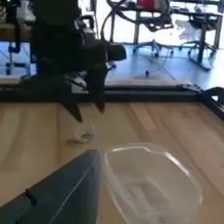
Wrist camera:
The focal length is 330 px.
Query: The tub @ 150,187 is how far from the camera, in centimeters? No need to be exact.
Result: ~46cm
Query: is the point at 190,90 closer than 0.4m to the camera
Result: No
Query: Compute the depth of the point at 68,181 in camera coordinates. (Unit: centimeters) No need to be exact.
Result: ~8cm
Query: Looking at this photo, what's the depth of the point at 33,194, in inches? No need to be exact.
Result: ~3in
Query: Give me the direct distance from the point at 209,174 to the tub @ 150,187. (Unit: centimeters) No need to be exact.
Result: ~10cm
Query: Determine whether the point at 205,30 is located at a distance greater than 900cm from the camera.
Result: No
